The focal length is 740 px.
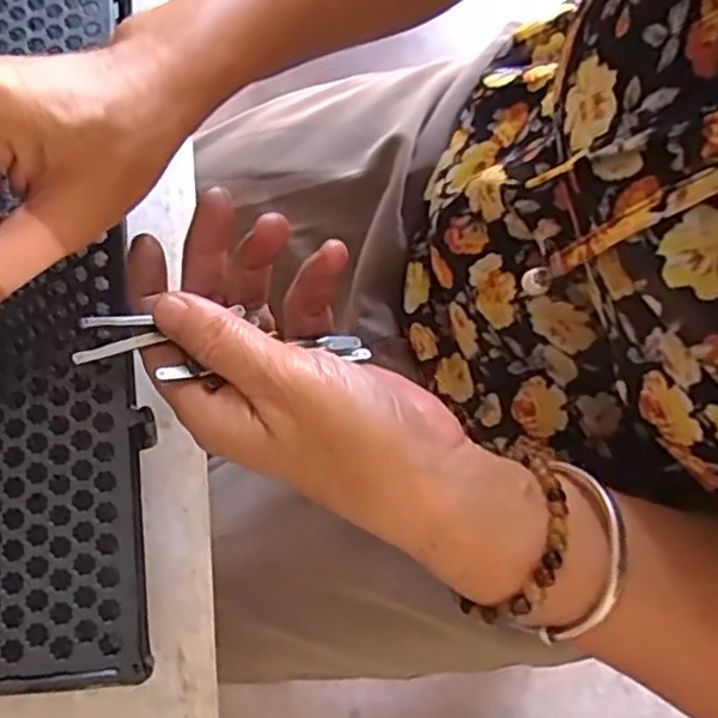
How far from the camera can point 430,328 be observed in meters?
0.419

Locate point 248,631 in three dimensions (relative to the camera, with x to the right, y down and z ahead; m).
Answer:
(-0.065, 0.144, 0.391)

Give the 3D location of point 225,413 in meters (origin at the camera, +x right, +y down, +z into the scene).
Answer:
(-0.049, 0.019, 0.251)

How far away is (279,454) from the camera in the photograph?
9.51 inches

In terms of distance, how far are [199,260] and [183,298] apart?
2.7 cm

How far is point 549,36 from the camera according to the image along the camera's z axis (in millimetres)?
426

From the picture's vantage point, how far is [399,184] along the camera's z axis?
434mm

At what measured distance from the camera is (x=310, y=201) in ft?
1.471

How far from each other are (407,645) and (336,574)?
0.164ft

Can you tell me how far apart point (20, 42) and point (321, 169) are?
189mm

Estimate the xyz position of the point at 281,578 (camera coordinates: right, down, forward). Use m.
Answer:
(-0.048, 0.117, 0.399)

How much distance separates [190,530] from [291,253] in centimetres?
19.0

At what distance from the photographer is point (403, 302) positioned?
42.8cm

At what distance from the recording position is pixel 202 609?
329 mm

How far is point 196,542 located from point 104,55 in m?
0.213

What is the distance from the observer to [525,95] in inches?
15.68

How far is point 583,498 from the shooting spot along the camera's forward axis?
0.928 ft
